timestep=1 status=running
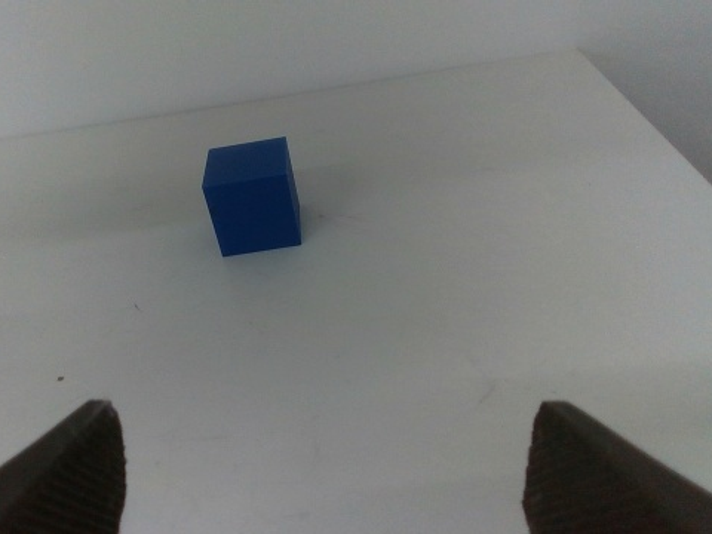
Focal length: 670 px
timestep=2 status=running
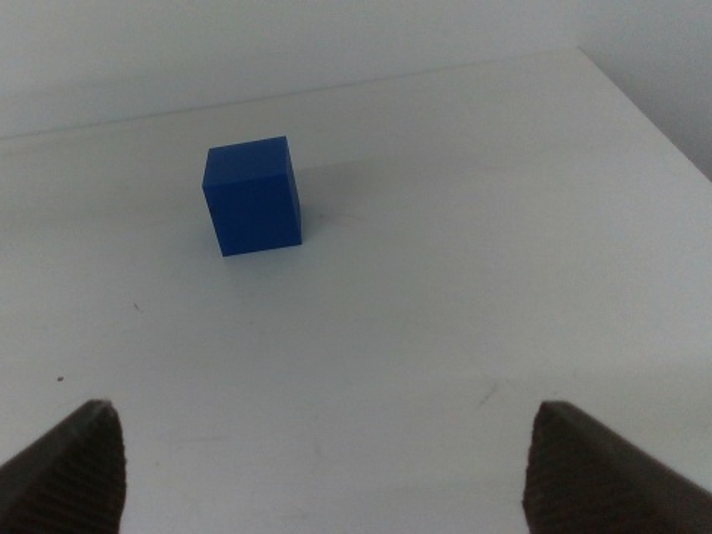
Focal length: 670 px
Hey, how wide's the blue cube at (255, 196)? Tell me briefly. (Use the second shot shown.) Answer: About 5.4 cm, judging by the image.
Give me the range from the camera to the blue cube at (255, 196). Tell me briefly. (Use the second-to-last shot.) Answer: About 39.9 cm.
